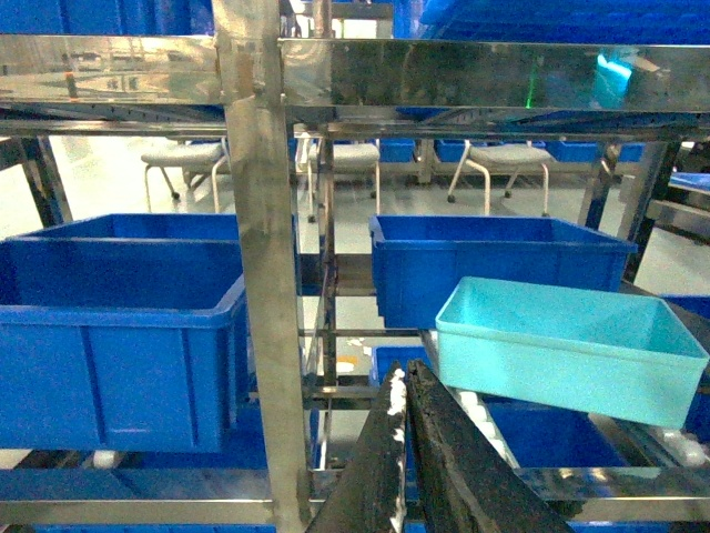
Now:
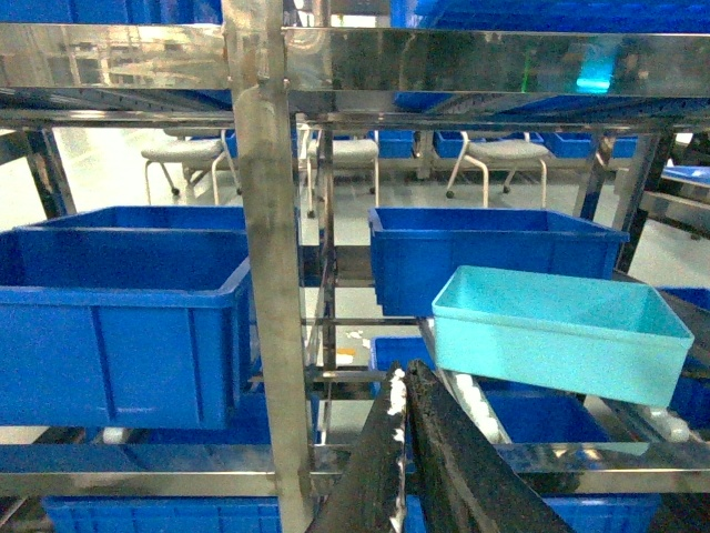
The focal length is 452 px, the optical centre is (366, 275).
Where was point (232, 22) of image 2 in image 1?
[225, 32]
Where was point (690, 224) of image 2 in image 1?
[696, 233]
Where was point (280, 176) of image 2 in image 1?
[276, 195]
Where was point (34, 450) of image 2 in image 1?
[17, 475]
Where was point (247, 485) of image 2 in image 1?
[245, 513]
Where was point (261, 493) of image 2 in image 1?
[259, 521]
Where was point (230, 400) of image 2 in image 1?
[226, 422]
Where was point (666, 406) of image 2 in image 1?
[680, 428]
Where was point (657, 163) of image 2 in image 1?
[664, 172]
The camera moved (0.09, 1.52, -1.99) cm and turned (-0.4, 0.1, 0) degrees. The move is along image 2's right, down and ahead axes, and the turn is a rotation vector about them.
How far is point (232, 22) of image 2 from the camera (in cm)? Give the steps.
In image 1: (225, 32)
Lens distortion: small
With the camera's turn undone = (225, 32) rotated by (0.4, -0.1, 0) degrees = (224, 28)
Shift in x = 224 − 232 = -8 px, too small to triangulate
Estimated depth ≈ 27.6 cm
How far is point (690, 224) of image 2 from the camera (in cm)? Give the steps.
In image 1: (696, 233)
Lens distortion: small
With the camera's turn undone = (696, 233) rotated by (0.4, -0.1, 0) degrees = (695, 230)
Shift in y = 230 − 224 = 6 px, too small to triangulate
Estimated depth ≈ 93.2 cm
